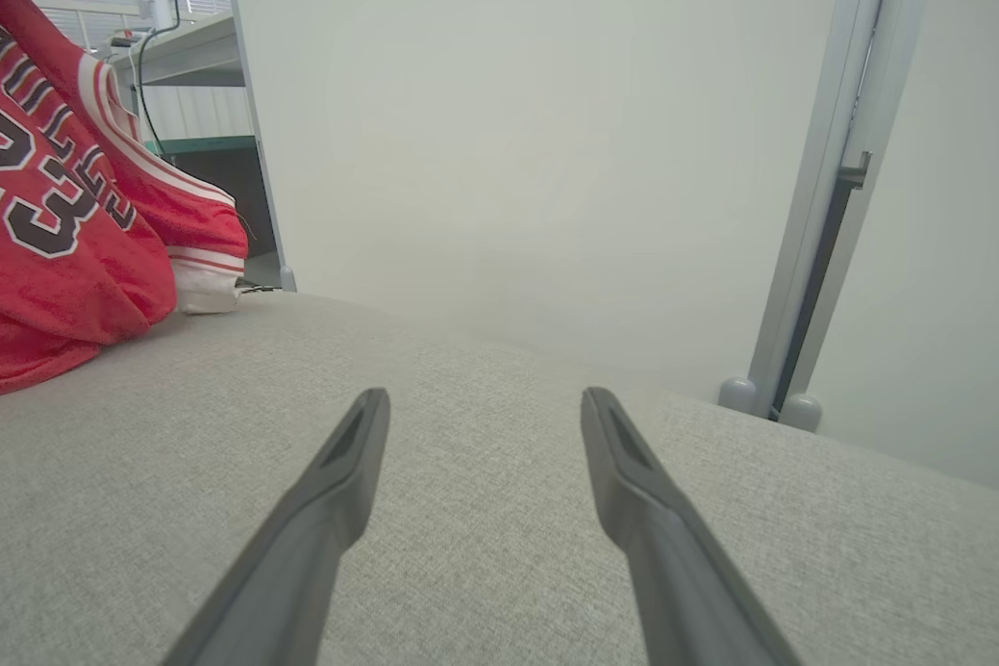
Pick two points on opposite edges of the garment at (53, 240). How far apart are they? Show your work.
Actual span ≈ 25.0 cm
Endpoints: (52, 24), (55, 374)
Span in the image = √((55 − 52)² + (374 − 24)²) = 350 px
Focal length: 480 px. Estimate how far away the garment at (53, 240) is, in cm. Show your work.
Depth = focal length × actual span / span in the image = 480 × 25.0 / 350 = 34.3 cm
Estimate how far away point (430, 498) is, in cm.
20.8
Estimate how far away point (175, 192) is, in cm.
39.2
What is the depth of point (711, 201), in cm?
53.5
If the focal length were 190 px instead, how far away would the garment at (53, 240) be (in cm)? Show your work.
Depth = focal length × actual span / span in the image = 190 × 25.0 / 350 = 13.6 cm
